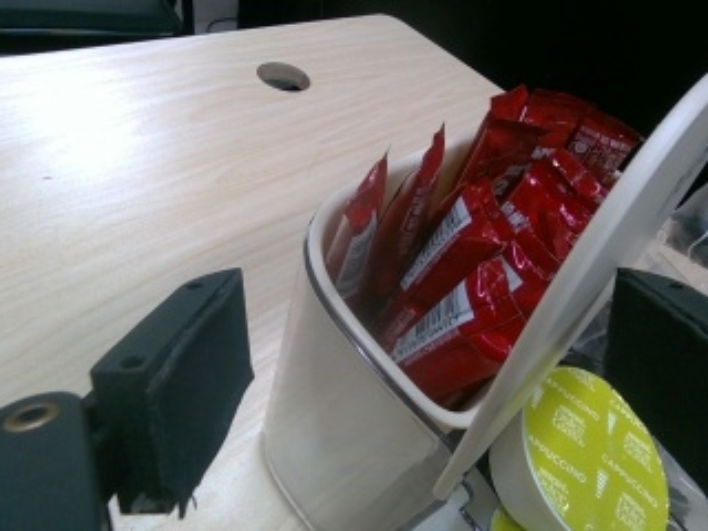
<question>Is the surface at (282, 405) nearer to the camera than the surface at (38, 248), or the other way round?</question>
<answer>The surface at (282, 405)</answer>
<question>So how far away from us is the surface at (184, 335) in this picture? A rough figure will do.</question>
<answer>76 millimetres</answer>
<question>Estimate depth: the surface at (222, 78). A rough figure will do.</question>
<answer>417 millimetres</answer>
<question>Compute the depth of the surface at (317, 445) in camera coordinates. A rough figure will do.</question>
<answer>163 millimetres</answer>
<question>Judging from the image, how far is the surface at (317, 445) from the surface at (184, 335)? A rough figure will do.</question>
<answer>101 millimetres</answer>
